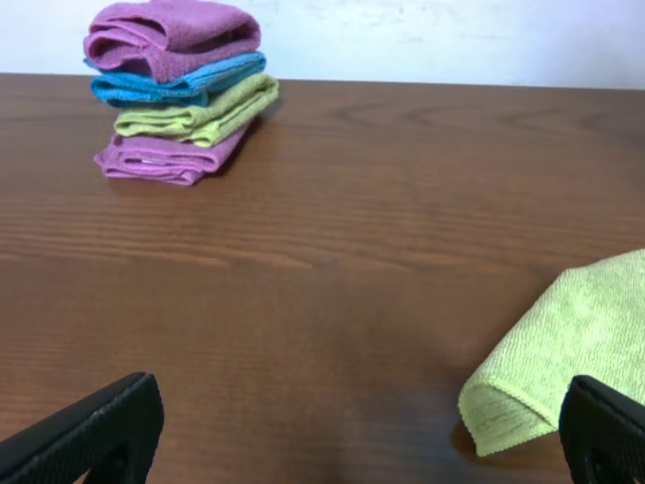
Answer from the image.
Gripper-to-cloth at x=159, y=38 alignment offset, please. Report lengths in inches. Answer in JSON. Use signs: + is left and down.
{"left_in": 7, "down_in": -3}
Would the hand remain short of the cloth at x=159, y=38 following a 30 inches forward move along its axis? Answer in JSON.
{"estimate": false}
